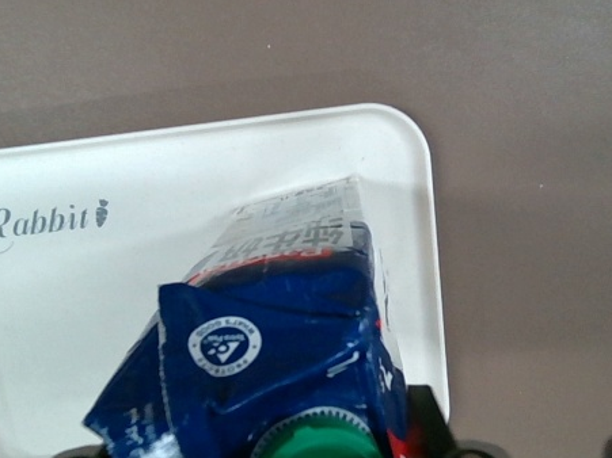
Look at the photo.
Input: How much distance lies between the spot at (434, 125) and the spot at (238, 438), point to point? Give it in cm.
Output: 22.4 cm
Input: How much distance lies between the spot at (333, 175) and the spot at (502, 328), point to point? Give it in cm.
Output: 14.0 cm
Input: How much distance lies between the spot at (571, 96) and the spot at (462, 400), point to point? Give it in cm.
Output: 19.4 cm
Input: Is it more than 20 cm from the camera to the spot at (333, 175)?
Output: yes
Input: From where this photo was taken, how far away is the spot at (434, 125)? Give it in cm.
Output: 29.3 cm
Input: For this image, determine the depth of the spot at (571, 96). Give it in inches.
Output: 11.2 in
